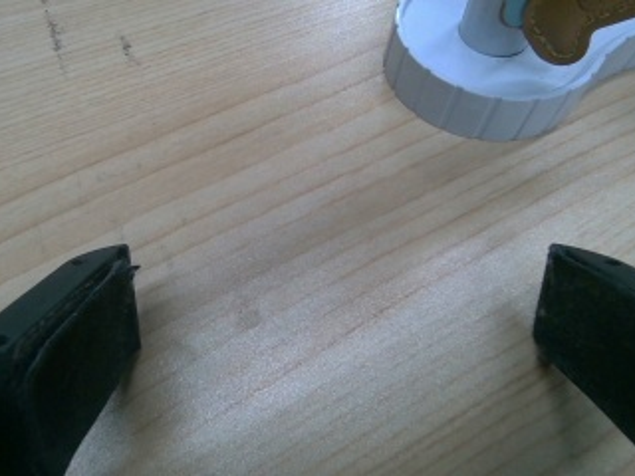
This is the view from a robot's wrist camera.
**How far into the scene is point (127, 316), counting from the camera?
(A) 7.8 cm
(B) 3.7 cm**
A

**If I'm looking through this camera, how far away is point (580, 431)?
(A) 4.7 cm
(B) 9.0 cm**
B

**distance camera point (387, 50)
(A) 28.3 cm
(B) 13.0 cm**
B

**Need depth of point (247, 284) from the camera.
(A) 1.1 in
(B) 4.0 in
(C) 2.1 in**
B

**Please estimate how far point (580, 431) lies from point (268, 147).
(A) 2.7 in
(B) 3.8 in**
B

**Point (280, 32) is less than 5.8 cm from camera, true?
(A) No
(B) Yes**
A

